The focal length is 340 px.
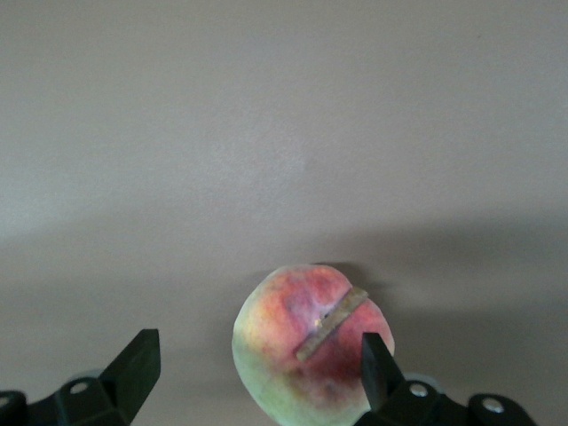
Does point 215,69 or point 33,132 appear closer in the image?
point 215,69

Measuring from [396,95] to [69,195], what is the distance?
0.236m

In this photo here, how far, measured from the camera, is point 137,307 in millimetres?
241

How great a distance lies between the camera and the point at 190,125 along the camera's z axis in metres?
0.230

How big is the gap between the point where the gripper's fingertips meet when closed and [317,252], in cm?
6.9

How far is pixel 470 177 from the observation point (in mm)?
196

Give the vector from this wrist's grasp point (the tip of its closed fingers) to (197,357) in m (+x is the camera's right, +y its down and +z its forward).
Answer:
(-0.049, 0.037, 0.068)

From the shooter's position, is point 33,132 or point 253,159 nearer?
point 253,159

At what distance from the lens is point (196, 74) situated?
228 mm

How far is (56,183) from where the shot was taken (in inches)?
9.91

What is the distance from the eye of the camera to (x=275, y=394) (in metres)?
0.146

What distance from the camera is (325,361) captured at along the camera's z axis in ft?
0.488

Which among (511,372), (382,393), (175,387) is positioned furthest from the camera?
(175,387)

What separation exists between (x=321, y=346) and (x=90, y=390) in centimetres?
9.0

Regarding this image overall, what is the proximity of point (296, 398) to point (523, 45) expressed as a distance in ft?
0.713

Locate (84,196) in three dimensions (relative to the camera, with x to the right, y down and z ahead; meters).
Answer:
(-0.146, -0.013, 0.247)

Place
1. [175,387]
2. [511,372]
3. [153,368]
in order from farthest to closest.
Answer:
[175,387] > [511,372] > [153,368]

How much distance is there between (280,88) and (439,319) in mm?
171

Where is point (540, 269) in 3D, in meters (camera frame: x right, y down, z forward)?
(0.142, 0.031, 0.190)

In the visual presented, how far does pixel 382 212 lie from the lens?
0.677 ft

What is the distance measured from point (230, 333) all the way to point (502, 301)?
16.6cm

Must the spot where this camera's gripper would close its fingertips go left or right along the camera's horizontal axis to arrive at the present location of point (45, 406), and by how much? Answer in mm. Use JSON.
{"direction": "left", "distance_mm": 63}

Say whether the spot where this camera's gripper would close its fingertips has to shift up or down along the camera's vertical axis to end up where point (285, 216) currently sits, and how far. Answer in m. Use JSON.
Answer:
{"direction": "up", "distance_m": 0.059}

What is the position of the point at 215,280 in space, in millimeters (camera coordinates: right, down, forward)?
(-47, 44, 228)

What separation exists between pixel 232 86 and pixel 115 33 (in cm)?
9.7

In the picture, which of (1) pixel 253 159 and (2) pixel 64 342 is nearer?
(1) pixel 253 159

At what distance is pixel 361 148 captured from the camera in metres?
0.207
